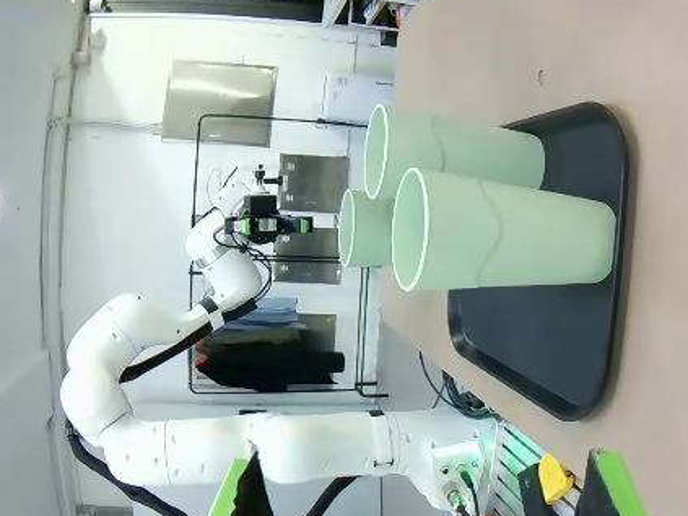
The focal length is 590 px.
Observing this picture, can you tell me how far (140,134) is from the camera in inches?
164.90

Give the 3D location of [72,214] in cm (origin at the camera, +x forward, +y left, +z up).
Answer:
(412.9, 205.1, 35.7)

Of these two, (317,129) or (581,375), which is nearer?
(581,375)

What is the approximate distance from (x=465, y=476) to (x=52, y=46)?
403.2cm

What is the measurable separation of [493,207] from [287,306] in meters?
4.058

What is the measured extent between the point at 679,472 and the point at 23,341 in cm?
404.1

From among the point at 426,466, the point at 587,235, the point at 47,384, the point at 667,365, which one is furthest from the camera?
the point at 47,384

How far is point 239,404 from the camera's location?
14.269ft

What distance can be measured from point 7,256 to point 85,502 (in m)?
2.353

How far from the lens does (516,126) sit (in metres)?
0.561

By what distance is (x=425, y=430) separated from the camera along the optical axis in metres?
0.952

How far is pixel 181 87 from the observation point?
4.221 meters

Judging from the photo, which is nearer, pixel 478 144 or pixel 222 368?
pixel 478 144

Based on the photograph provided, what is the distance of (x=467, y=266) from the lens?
385 mm

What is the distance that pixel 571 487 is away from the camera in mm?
679

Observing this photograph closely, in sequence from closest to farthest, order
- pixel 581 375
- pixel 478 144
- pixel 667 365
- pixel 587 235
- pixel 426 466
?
1. pixel 667 365
2. pixel 587 235
3. pixel 581 375
4. pixel 478 144
5. pixel 426 466

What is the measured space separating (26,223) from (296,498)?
2.868 metres

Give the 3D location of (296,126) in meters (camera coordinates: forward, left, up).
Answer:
(4.334, 0.363, 0.983)

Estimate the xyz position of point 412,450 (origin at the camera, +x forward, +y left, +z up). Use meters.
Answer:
(0.937, -0.110, -0.318)

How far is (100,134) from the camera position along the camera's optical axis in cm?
415.1

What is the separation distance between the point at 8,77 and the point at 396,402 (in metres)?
3.378

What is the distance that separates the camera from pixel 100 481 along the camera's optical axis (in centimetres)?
444.0

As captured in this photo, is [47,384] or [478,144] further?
[47,384]
